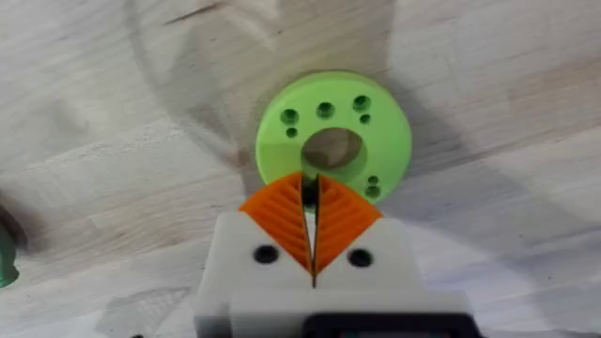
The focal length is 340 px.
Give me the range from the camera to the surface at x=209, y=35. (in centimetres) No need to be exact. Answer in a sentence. Along the camera's viewing axis, the surface at x=209, y=35 is 18 cm out.
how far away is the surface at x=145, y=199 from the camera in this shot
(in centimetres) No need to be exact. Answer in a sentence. Relative to the camera, the surface at x=145, y=199 sits at a depth of 23 cm.
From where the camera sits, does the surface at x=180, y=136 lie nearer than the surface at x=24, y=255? yes
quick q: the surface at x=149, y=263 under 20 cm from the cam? no
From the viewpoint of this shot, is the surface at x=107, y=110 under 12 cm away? no
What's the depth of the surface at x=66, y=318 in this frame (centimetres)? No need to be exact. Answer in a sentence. The z-distance from the camera to the surface at x=66, y=318 is 30 cm.
